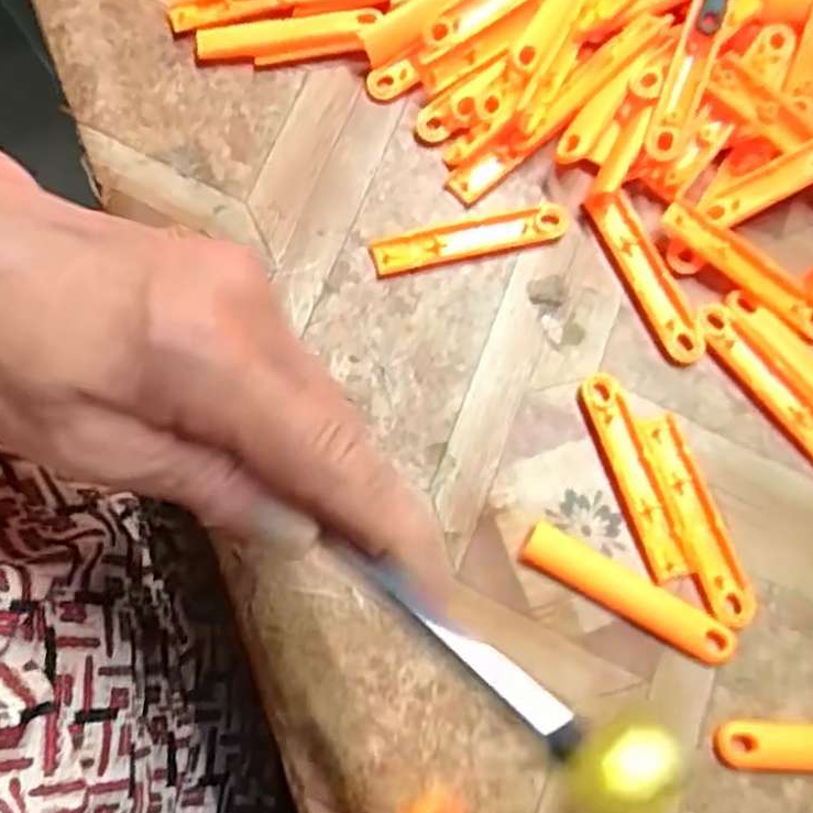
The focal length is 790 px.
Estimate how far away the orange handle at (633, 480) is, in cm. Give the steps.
Opposite edges: (592, 375), (671, 584)
True size ≈ 8.0 cm
Size in pixels = √((671 - 592)² + (584 - 375)²) = 223 px
Distance from the camera = focal length · true size / size in pixels = 790 · 8.0 / 223 = 28.3 cm
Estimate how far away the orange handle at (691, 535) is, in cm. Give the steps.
Opposite edges: (650, 416), (741, 630)
True size ≈ 8.2 cm
Size in pixels = √((741 - 650)² + (630 - 416)²) = 233 px
Distance from the camera = focal length · true size / size in pixels = 790 · 8.2 / 233 = 27.8 cm
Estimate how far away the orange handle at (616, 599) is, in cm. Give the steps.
Opposite edges: (525, 537), (733, 654)
True size ≈ 8.1 cm
Size in pixels = √((733 - 525)² + (654 - 537)²) = 239 px
Distance from the camera = focal length · true size / size in pixels = 790 · 8.1 / 239 = 26.8 cm
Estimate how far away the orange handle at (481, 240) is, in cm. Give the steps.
Opposite edges: (370, 260), (569, 218)
True size ≈ 7.9 cm
Size in pixels = √((569 - 370)² + (260 - 218)²) = 203 px
Distance from the camera = focal length · true size / size in pixels = 790 · 7.9 / 203 = 30.7 cm
